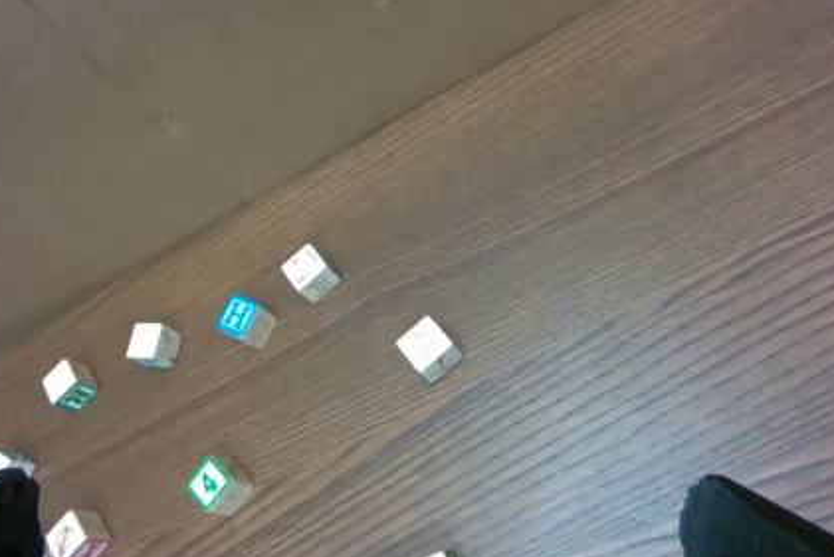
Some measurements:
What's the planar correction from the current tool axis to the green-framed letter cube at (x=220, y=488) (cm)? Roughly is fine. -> Shift 11 cm to the left and 25 cm down.
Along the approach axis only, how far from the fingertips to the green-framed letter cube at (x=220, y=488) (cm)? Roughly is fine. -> That'd be 27 cm.
